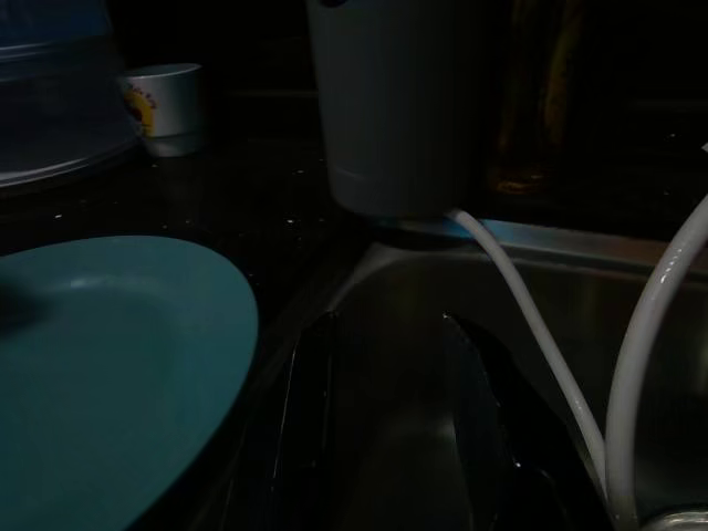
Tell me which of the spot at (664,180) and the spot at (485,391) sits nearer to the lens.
spot at (485,391)
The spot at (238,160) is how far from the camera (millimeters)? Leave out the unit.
439
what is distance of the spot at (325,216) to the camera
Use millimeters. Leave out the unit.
329
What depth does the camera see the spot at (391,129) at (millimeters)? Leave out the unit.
280
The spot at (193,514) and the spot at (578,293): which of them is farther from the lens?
spot at (578,293)
